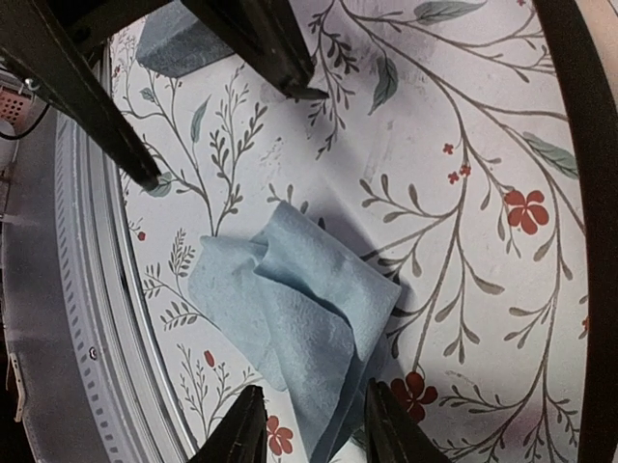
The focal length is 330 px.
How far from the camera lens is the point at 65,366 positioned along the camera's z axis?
0.763ft

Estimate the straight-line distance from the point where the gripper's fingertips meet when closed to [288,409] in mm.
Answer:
37

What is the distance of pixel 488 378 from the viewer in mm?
89

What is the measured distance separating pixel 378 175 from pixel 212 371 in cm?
11.6

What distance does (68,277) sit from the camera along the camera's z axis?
23.6 cm

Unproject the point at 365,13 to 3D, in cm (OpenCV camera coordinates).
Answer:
(2.5, -9.9, 12.7)

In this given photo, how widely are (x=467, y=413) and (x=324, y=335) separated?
2.25 inches

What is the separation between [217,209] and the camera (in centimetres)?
15.2

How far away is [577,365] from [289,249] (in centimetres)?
10.4

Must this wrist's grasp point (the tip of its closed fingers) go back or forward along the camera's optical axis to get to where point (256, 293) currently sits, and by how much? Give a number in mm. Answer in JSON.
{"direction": "forward", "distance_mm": 41}

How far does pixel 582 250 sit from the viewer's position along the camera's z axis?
79 millimetres

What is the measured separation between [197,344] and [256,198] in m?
0.08

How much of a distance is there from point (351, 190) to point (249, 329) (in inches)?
2.82

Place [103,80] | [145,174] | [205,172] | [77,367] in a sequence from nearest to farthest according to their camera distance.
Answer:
[145,174]
[205,172]
[77,367]
[103,80]

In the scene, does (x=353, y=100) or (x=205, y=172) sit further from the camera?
(x=205, y=172)

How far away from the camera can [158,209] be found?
0.579ft

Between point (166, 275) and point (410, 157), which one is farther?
point (166, 275)

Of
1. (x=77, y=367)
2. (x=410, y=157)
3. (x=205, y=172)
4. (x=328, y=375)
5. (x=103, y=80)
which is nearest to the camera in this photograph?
(x=328, y=375)

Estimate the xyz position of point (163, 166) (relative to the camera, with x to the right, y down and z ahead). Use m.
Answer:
(-0.087, -0.037, 0.179)

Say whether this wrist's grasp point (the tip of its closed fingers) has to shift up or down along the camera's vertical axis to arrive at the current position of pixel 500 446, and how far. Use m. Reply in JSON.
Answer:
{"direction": "down", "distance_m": 0.021}

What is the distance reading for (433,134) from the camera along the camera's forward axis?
108mm

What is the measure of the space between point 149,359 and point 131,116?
6.76 inches

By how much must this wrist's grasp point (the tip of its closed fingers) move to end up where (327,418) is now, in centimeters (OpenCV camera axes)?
(0.4, 0.0, -1.2)

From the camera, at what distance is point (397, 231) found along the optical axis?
0.363 ft

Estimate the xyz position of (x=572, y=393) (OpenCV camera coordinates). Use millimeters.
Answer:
(85, 53, 74)

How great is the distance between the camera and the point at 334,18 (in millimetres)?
134

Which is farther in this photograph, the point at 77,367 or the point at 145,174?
the point at 77,367
